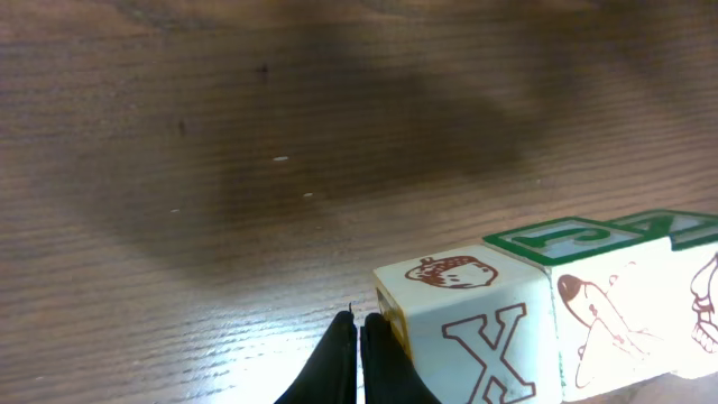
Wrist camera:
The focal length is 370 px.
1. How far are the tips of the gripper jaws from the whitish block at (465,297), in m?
approximately 0.032 metres
